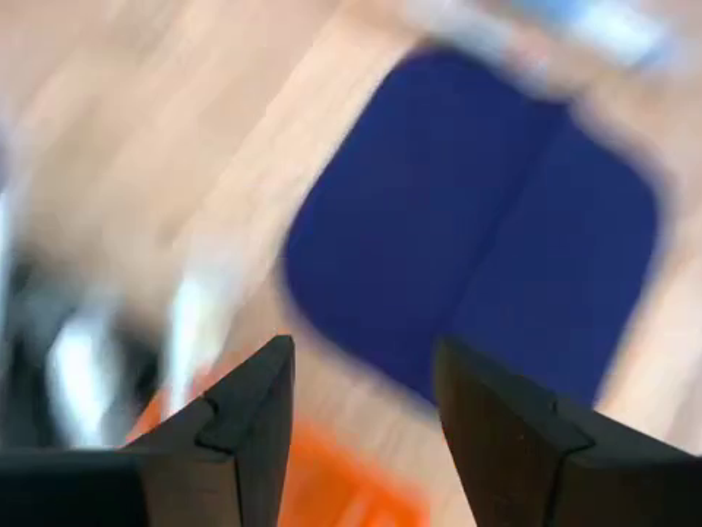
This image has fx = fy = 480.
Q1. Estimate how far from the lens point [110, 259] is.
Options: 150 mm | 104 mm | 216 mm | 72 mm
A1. 216 mm

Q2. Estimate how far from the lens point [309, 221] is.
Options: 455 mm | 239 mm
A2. 239 mm

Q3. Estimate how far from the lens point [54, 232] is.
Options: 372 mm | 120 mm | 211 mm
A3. 211 mm

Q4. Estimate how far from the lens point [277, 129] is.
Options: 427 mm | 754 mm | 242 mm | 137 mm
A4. 242 mm

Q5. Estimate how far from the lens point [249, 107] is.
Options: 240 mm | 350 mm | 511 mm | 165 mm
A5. 240 mm

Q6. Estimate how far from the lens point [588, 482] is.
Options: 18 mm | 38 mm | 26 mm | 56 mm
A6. 56 mm

